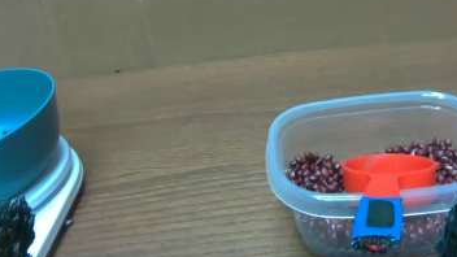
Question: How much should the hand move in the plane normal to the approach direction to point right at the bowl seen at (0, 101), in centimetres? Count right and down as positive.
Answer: [-25.2, 14.0]

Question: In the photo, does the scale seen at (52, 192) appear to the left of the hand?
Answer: yes

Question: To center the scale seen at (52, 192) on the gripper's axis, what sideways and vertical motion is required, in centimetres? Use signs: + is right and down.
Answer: [-16.4, 17.7]

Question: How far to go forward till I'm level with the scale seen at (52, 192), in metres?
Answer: 0.213

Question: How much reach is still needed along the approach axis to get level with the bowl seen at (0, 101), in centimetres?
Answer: 30.8

